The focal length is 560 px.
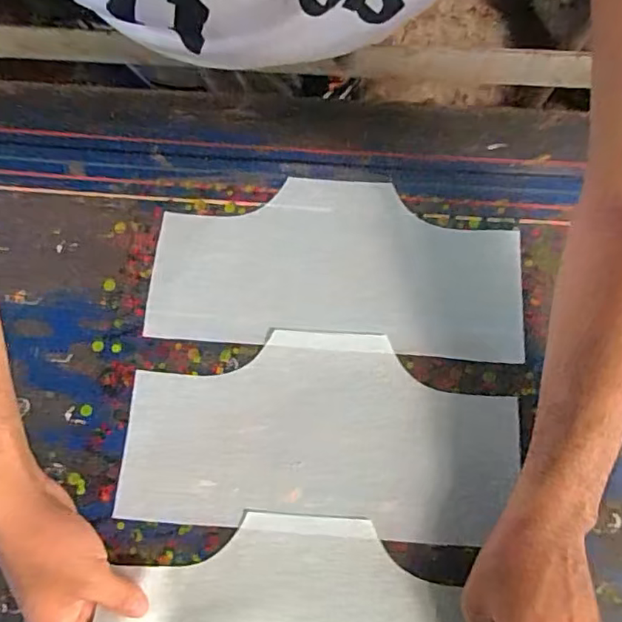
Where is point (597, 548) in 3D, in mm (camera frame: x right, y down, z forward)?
(224, 187, 426)

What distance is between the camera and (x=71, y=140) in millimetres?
550

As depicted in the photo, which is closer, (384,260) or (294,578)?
(294,578)

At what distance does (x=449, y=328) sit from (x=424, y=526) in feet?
0.548

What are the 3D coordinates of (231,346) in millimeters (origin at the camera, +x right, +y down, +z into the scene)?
(-69, 33, 479)

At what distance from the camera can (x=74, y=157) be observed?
54.1 centimetres

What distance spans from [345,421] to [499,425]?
0.126 meters

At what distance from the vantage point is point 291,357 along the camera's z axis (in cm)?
47.1

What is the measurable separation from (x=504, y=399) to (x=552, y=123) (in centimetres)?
27.4

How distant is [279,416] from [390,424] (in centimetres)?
9.3

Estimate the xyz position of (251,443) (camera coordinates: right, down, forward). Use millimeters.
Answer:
(-49, 111, 454)

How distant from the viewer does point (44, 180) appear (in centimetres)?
52.4

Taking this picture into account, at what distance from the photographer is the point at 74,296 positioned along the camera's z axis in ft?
1.625

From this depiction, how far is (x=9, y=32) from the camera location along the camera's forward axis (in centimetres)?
57.1

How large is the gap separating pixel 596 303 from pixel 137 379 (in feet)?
1.176

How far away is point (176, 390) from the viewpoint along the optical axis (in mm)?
469

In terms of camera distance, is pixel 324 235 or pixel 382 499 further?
pixel 324 235

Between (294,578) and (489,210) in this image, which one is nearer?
(294,578)

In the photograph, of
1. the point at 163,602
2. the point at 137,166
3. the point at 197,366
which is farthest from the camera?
the point at 137,166

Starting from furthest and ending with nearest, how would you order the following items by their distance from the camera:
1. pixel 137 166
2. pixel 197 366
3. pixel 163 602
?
pixel 137 166 → pixel 197 366 → pixel 163 602

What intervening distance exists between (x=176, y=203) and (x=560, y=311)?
1.123 feet

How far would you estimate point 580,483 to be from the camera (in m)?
0.375

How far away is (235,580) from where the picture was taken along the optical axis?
426mm
